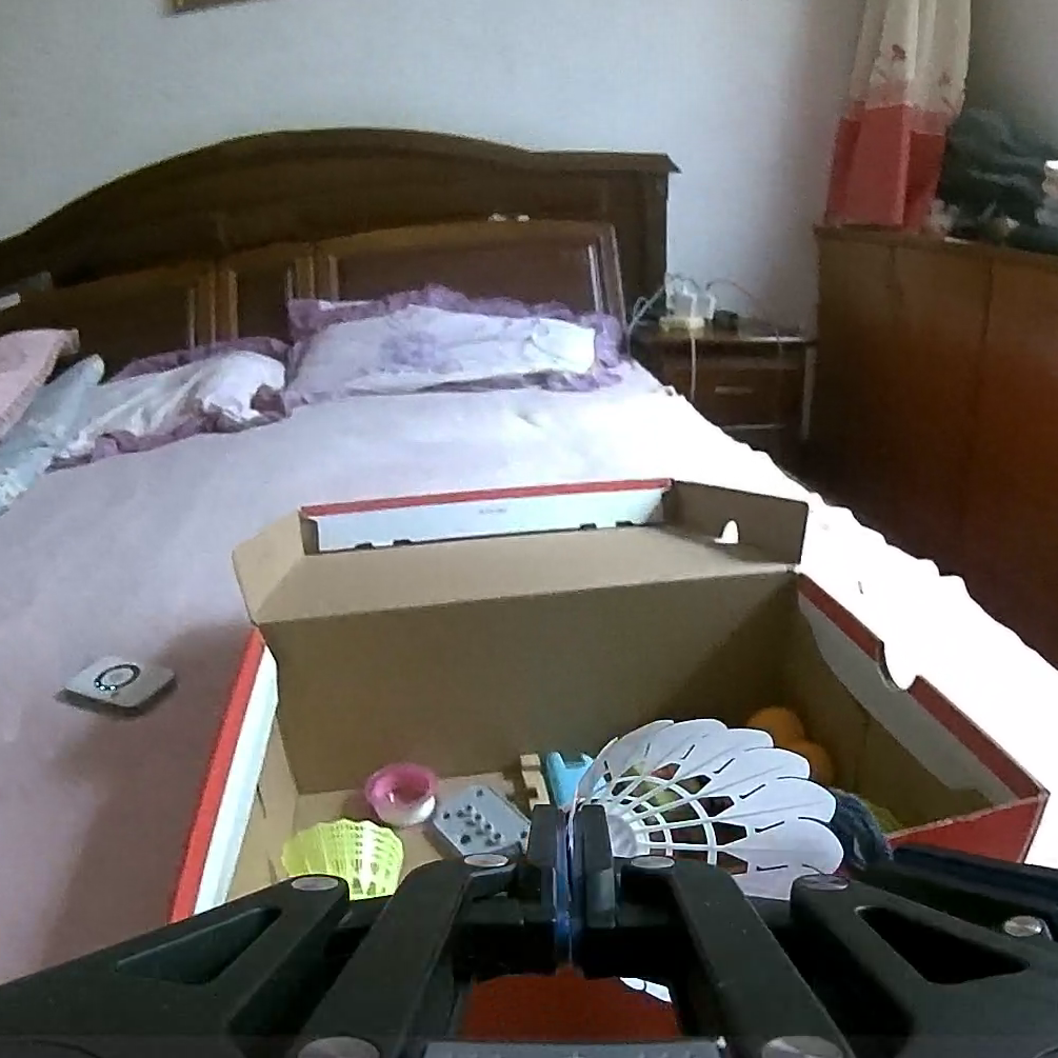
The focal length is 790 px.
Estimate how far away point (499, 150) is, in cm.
174.5
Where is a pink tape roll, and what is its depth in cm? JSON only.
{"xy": [402, 791], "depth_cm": 47.1}
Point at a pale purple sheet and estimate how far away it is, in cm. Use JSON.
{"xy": [32, 654], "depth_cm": 64.4}
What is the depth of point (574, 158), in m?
1.797
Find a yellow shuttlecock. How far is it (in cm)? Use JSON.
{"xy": [347, 854], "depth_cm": 35.8}
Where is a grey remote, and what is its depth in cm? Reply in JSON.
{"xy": [476, 824], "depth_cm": 43.2}
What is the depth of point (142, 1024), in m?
0.059
